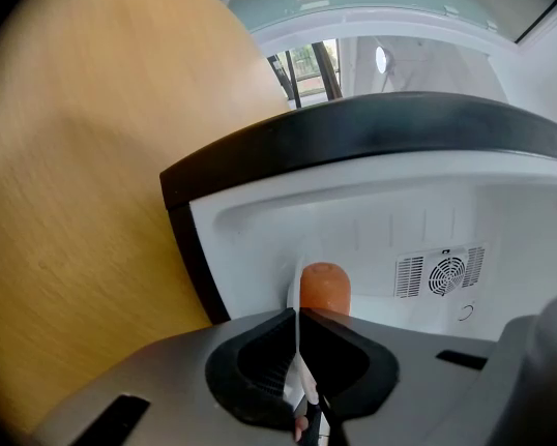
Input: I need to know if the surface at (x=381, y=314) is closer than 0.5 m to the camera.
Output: yes
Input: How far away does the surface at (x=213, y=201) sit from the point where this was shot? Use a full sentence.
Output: The distance between the lens and the surface at (x=213, y=201) is 6.7 cm.
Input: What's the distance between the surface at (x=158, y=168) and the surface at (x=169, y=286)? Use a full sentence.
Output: The vector from the surface at (x=158, y=168) to the surface at (x=169, y=286) has a length of 8.3 cm.
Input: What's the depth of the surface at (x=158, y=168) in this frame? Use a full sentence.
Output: The camera is separated from the surface at (x=158, y=168) by 9.8 cm.
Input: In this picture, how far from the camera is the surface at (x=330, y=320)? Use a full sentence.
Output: Measured from the camera, the surface at (x=330, y=320) is 8.0 cm away.
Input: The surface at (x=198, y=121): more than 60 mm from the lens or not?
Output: yes
